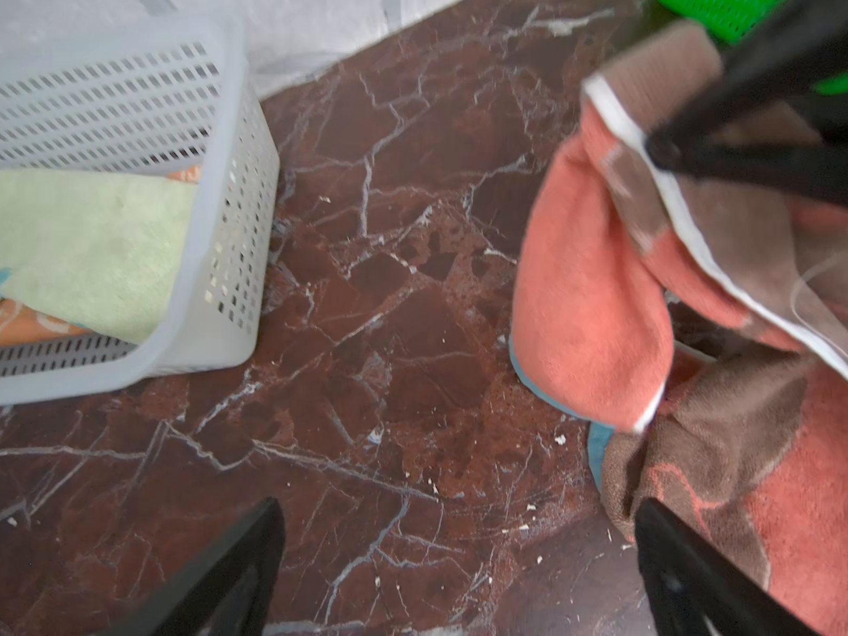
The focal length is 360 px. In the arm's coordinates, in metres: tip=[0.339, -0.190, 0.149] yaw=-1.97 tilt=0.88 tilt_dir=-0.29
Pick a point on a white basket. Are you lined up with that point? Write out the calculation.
White basket: at (140, 99)
Going straight down, the gripper lands at: (487, 498)
Gap right in the picture ≈ -0.276 m
Gap up in the picture ≈ 0.288 m
Picture right, in the arm's axes = (cos(yaw), sin(yaw)) = (cos(-1.97), sin(-1.97)) = (-0.389, -0.921)
Picture up, in the arm's axes = (-sin(yaw), cos(yaw)) = (0.921, -0.389)
Move = gap right × picture right + gap up × picture up = -0.276 × (-0.389, -0.921) + 0.288 × (0.921, -0.389) = (0.373, 0.142) m
New position = tip + move = (0.339, -0.190) + (0.373, 0.142) = (0.712, -0.048) m
Distance to move = √(0.373² + 0.142²) = 0.399 m
Lined up (within 0.02 m)? 0.399 ≥ 0.02, so no
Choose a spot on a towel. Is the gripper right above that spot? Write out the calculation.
Towel: at (70, 243)
Going straight down, the gripper lands at: (487, 498)
Gap right in the picture ≈ -0.337 m
Gap up in the picture ≈ 0.182 m
Picture right, in the arm's axes = (cos(yaw), sin(yaw)) = (cos(-1.97), sin(-1.97)) = (-0.389, -0.921)
Picture up, in the arm's axes = (-sin(yaw), cos(yaw)) = (0.921, -0.389)
Move = gap right × picture right + gap up × picture up = -0.337 × (-0.389, -0.921) + 0.182 × (0.921, -0.389) = (0.299, 0.240) m
New position = tip + move = (0.339, -0.190) + (0.299, 0.240) = (0.638, 0.050) m
Distance to move = √(0.299² + 0.240²) = 0.383 m
Lined up (within 0.02 m)? 0.383 ≥ 0.02, so no
